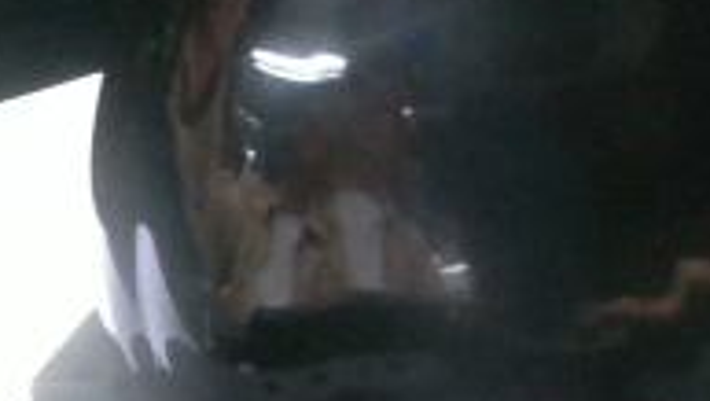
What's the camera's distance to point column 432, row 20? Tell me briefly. Its depth is about 5.1 cm.
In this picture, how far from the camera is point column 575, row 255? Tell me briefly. Point column 575, row 255 sits about 5.2 cm away.
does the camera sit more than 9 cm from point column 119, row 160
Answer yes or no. no
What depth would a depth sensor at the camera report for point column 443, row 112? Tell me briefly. The depth is 5.1 cm.
